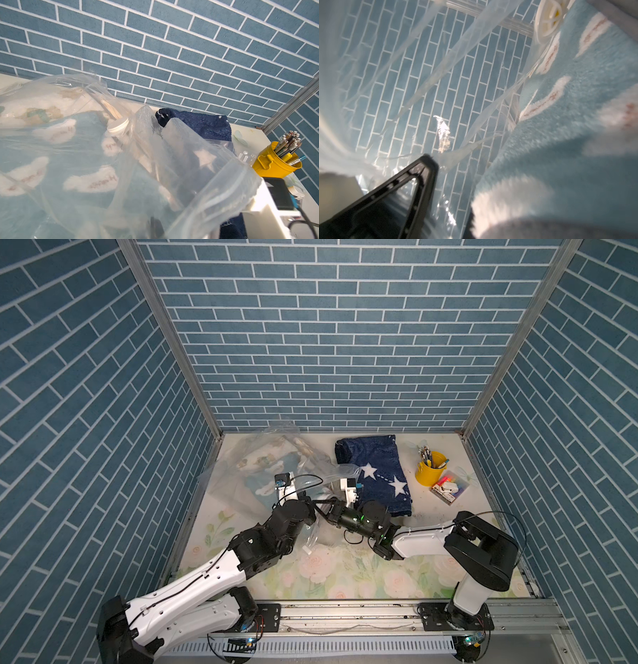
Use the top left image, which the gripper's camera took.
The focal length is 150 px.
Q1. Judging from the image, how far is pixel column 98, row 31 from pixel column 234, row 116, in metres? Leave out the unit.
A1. 0.639

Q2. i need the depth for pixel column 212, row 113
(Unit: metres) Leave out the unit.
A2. 0.705

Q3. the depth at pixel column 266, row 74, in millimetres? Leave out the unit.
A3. 617

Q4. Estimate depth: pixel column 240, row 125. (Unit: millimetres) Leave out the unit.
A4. 726

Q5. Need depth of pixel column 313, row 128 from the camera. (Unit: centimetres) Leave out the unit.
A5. 65.0

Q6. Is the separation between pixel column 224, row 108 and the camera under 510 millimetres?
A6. No.

